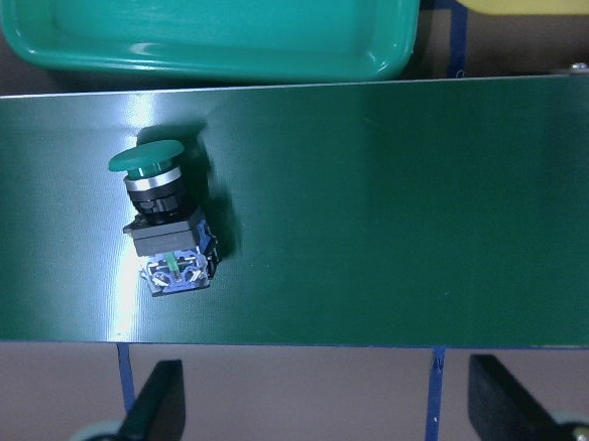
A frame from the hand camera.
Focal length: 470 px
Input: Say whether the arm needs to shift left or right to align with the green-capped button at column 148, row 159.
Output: left
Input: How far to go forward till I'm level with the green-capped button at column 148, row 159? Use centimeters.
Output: 7.4 cm
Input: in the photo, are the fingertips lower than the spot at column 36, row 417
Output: no
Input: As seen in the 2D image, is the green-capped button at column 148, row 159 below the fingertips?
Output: no
